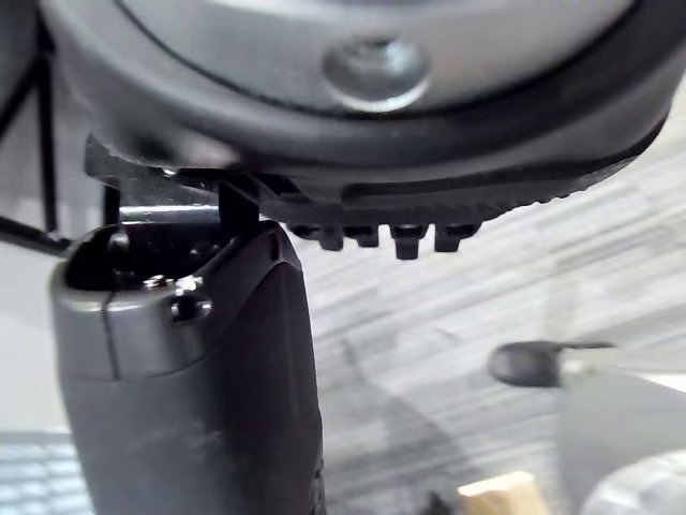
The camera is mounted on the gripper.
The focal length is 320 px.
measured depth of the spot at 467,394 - 57cm
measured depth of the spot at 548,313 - 56cm
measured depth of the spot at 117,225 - 7cm
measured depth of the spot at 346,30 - 4cm
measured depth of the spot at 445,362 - 60cm
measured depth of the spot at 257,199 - 7cm
